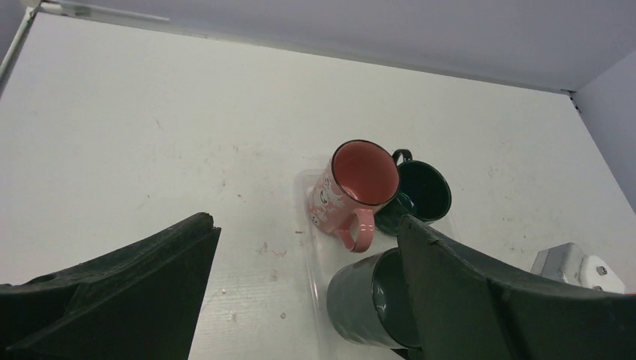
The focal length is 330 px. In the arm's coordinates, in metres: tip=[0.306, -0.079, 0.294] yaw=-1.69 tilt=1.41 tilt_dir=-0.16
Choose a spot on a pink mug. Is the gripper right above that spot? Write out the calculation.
Pink mug: pixel (360, 179)
Where the gripper would land: (246, 311)
Offset right in the image ≈ 0.130 m
Offset up in the image ≈ 0.171 m
Image right, in the arm's axes = (cos(yaw), sin(yaw)) = (cos(-1.69), sin(-1.69)) = (-0.119, -0.993)
Image up, in the arm's axes = (-sin(yaw), cos(yaw)) = (0.993, -0.119)
Move = offset right · image right + offset up · image up = 0.130 · (-0.119, -0.993) + 0.171 · (0.993, -0.119) = (0.154, -0.149) m
Target = tip + move = (0.306, -0.079) + (0.154, -0.149) = (0.460, -0.228) m
Length of the move = √(0.154² + (-0.149)²) = 0.214 m
Lined up (within 0.02 m)? 0.214 ≥ 0.02, so no
